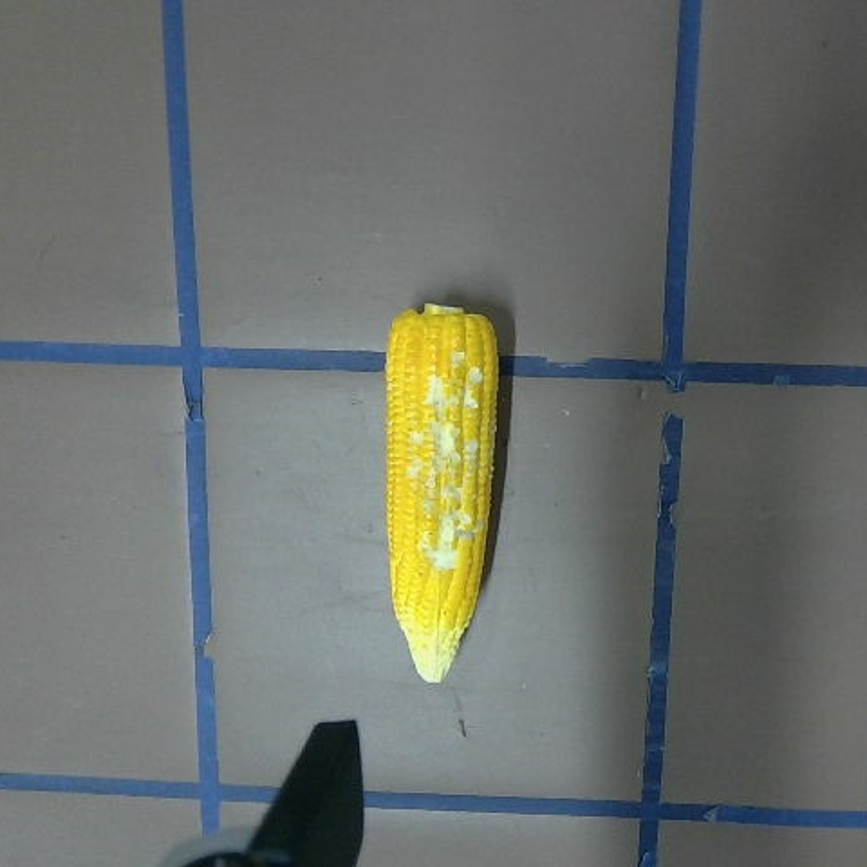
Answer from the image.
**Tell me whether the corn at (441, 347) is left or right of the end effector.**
Left.

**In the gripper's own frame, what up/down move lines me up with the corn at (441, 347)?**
Up 2.9 inches.

